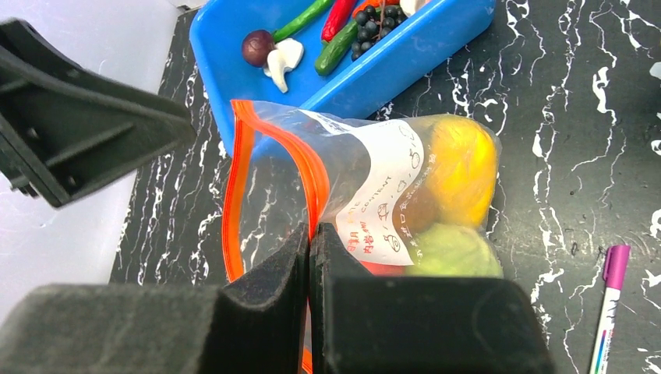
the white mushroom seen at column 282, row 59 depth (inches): 21.9
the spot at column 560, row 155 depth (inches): 14.1
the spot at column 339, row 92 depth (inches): 14.7
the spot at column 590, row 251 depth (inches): 12.8
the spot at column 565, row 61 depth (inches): 14.8
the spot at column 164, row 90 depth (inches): 30.1
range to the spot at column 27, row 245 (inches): 24.2
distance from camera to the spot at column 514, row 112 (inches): 15.3
